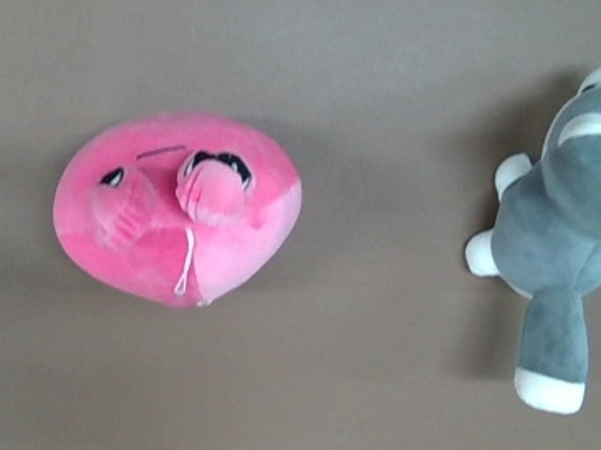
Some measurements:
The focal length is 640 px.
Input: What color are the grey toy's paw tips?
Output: White
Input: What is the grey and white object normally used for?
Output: It is a soft toy for playing with or cuddling.
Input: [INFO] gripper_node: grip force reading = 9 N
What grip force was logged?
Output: 9 N
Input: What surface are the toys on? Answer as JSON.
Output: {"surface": "plain grey-brown surface"}
Input: Where along the depth axis is point (552, 315), counting from the camera? I need it in centimeters. Digits only.
Output: 52.1
